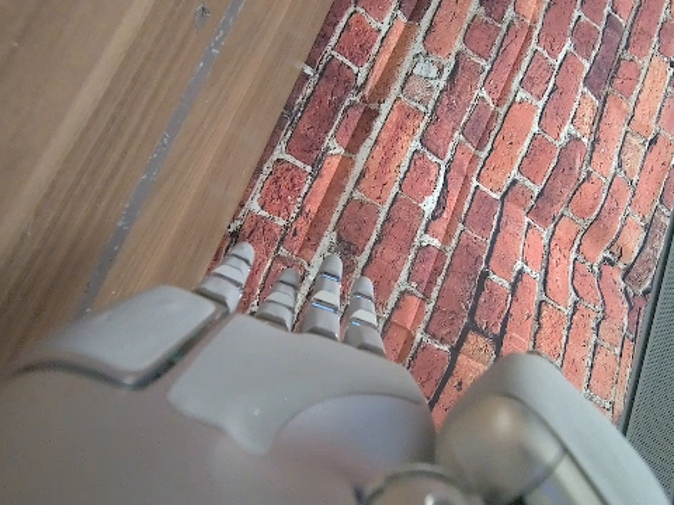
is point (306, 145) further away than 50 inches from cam No.
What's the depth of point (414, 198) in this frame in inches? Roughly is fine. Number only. 21
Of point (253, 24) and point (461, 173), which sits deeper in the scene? point (461, 173)
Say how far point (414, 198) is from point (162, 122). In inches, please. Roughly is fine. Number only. 16
